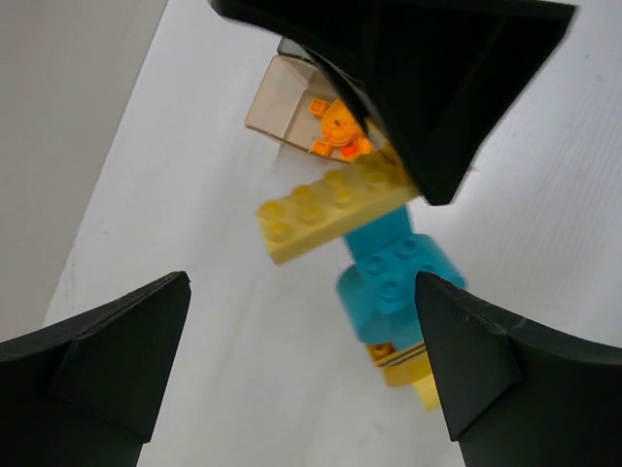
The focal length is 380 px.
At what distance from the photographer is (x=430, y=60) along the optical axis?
0.393 feet

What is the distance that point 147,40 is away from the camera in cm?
57.3

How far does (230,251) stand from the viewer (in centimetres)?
45.9

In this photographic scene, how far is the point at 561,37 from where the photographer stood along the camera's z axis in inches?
4.39

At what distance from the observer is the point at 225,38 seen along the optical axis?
0.513 m

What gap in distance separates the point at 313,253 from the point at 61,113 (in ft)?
1.330

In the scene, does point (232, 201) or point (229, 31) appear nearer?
point (232, 201)

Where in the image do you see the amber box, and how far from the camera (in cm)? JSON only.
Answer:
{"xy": [291, 106], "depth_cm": 43.8}

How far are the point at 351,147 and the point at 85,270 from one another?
0.452m

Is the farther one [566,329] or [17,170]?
[17,170]

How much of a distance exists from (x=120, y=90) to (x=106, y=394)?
23.43 inches

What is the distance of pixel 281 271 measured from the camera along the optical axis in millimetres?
424

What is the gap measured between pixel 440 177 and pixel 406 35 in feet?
0.188

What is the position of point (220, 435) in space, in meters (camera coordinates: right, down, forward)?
(-0.107, 0.223, 0.430)

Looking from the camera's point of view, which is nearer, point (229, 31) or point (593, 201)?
point (593, 201)

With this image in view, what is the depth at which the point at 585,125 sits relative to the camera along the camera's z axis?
1.033ft

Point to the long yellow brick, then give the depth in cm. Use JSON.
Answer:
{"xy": [330, 209], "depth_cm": 16.5}

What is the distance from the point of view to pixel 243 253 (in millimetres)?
451

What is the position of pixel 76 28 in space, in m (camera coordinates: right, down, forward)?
(-0.310, -0.274, 0.491)
